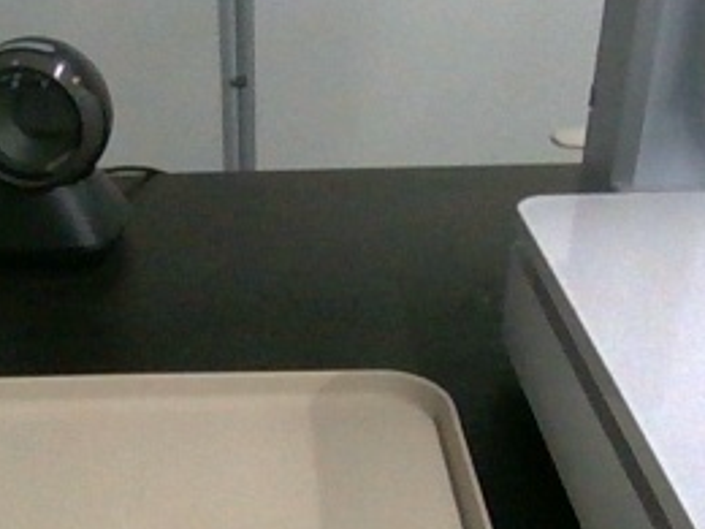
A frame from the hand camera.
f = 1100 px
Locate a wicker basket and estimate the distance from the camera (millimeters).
I can't tell, because I don't see any wicker basket.
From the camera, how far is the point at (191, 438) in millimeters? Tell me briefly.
In this image, the depth of the point at (191, 438) is roughly 513 mm.
